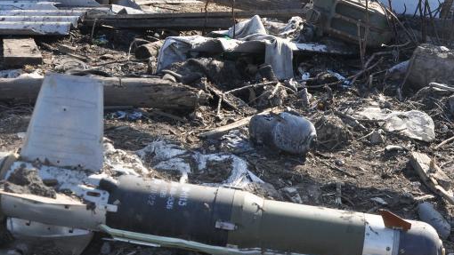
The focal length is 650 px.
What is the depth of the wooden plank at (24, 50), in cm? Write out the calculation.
Edges: (1, 57), (43, 57)
Real size ≈ 30.8 cm
Size in pixels = 43 − 1 = 42 px
Depth = focal length × real size / size in pixels = 650 × 30.8 / 42 = 476.7 cm
